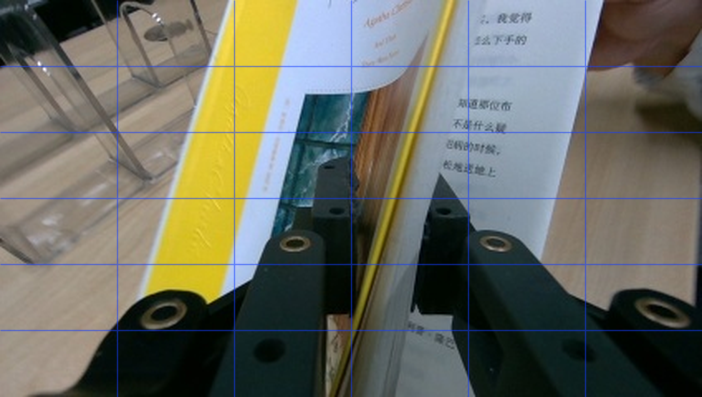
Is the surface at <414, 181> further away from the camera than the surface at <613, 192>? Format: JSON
{"result": false}
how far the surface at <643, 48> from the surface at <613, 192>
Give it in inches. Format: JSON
{"result_in": 3.4}
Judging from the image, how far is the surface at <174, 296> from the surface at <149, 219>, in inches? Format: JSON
{"result_in": 7.7}
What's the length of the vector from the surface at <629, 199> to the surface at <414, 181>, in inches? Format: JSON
{"result_in": 8.8}
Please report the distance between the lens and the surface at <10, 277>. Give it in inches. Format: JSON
{"result_in": 8.3}
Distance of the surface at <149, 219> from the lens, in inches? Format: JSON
{"result_in": 9.2}
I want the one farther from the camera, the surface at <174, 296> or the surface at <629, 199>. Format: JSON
{"result": "surface at <629, 199>"}
